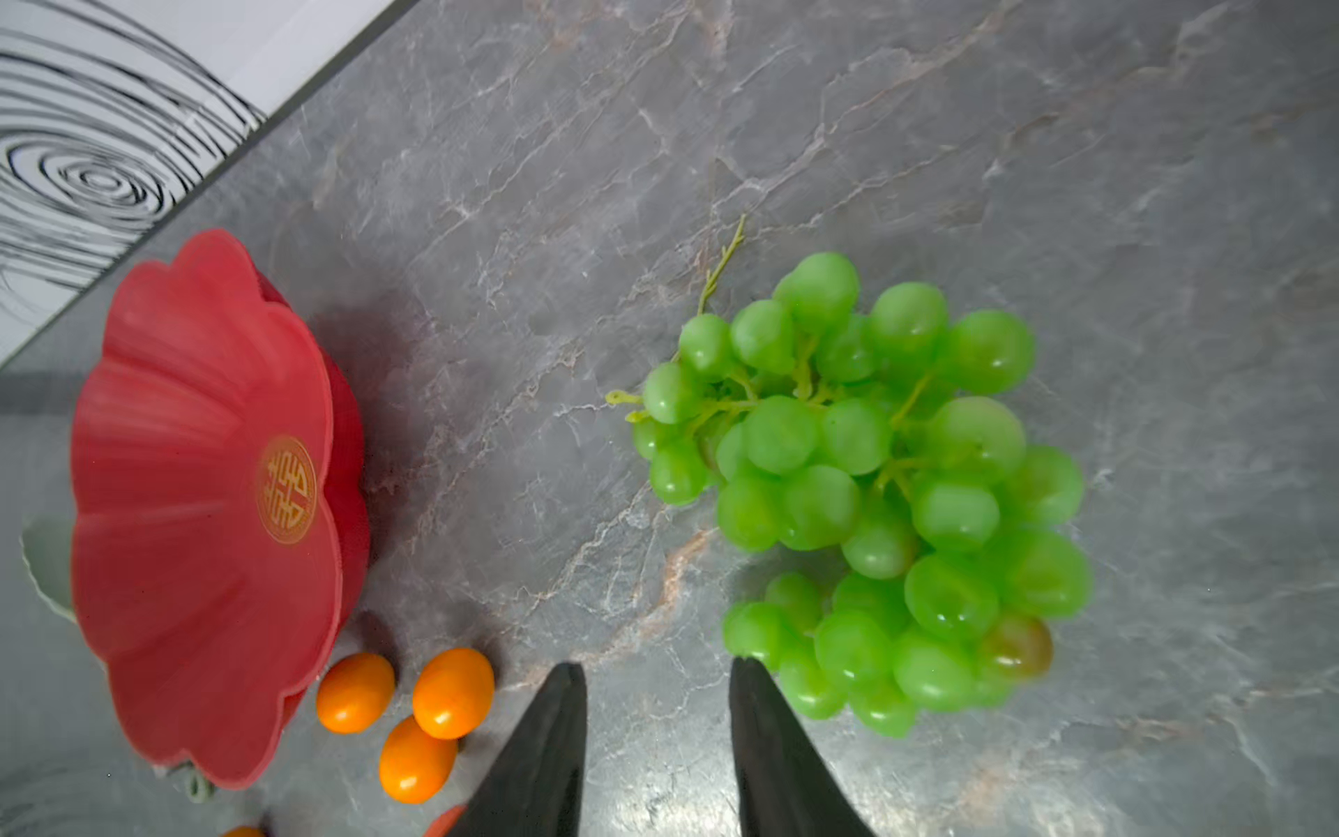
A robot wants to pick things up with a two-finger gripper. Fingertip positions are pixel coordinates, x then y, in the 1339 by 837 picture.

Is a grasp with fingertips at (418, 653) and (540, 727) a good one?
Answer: No

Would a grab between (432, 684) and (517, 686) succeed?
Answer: Yes

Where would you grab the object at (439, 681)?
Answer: [[467, 615], [490, 746]]

